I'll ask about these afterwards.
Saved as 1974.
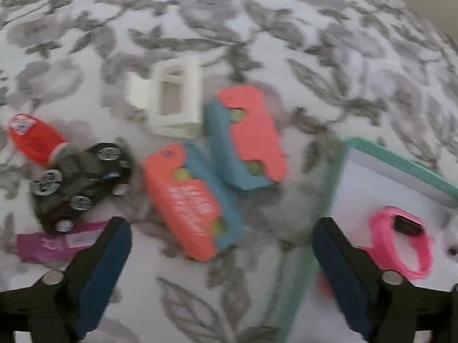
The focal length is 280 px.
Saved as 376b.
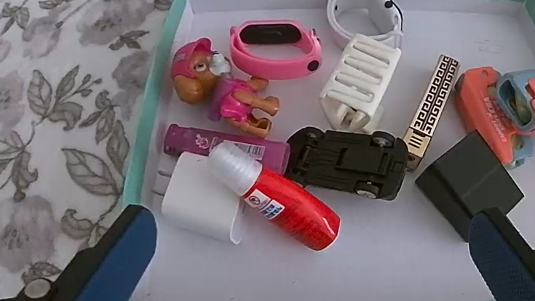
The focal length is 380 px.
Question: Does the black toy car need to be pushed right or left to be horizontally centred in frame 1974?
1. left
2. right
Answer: 2.

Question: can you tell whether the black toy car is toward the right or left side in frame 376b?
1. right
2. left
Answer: 1.

